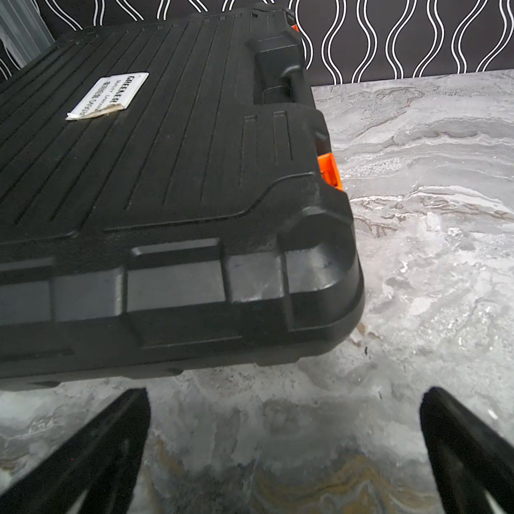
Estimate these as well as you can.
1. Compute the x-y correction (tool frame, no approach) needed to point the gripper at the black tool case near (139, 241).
58 millimetres to the left, 37 millimetres up
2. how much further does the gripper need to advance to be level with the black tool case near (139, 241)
~40 millimetres
